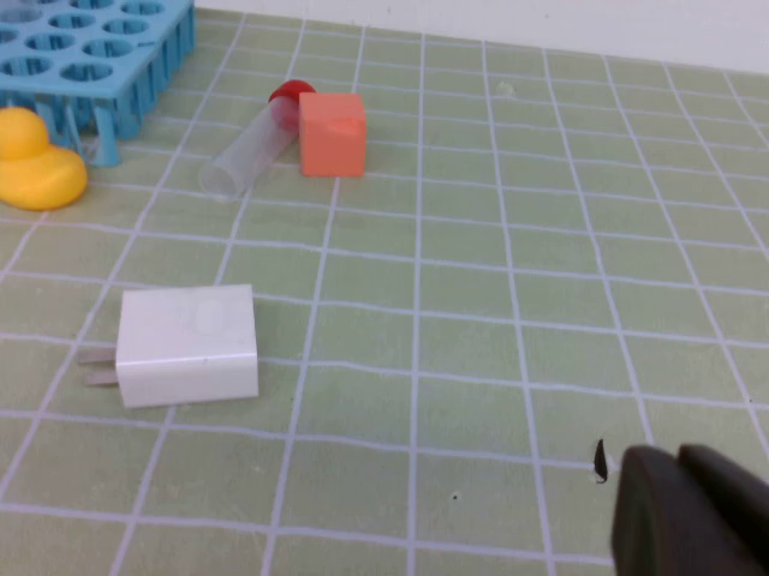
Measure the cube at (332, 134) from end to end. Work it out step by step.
Real size: about 4.9 cm
Edges: (332, 93), (332, 175)
Size in pixels = 175 - 93 = 82 px
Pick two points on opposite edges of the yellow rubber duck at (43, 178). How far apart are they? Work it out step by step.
Real size: about 4.6 cm
Edges: (43, 123), (43, 209)
Size in pixels = 209 - 123 = 86 px
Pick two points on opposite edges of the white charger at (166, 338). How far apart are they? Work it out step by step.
Real size: about 4.8 cm
Edges: (163, 289), (171, 403)
Size in pixels = sqrt((171 - 163)^2 + (403 - 289)^2) = 114 px
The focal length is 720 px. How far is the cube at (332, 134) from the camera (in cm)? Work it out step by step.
Depth = focal length * real size / size in pixels = 720 * 4.9 / 82 = 43.0 cm
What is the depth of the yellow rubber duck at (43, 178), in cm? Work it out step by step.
Depth = focal length * real size / size in pixels = 720 * 4.6 / 86 = 38.5 cm
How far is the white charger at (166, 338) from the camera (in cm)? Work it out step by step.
Depth = focal length * real size / size in pixels = 720 * 4.8 / 114 = 30.3 cm
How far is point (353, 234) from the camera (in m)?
0.399
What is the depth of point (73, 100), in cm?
40.3
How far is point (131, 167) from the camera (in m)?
0.427
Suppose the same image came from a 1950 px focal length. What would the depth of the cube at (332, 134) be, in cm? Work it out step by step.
Depth = focal length * real size / size in pixels = 1950 * 4.9 / 82 = 116.5 cm
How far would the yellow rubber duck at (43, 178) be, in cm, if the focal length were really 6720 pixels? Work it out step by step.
Depth = focal length * real size / size in pixels = 6720 * 4.6 / 86 = 359.4 cm
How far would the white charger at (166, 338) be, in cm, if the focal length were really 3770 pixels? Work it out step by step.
Depth = focal length * real size / size in pixels = 3770 * 4.8 / 114 = 158.7 cm
